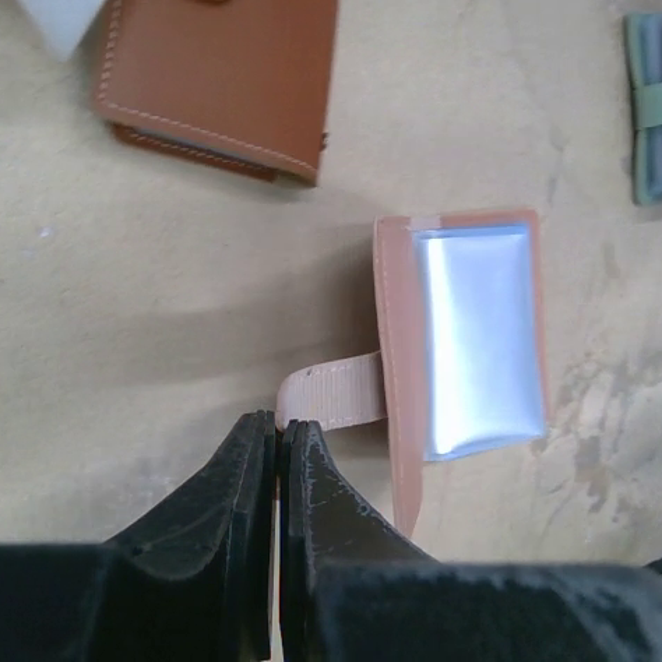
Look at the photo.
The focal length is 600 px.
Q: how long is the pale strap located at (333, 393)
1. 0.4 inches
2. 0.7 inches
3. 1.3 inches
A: 3
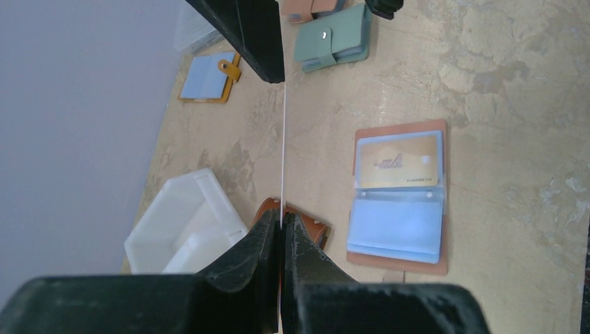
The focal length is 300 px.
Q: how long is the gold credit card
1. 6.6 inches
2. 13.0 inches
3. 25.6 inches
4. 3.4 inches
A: 4
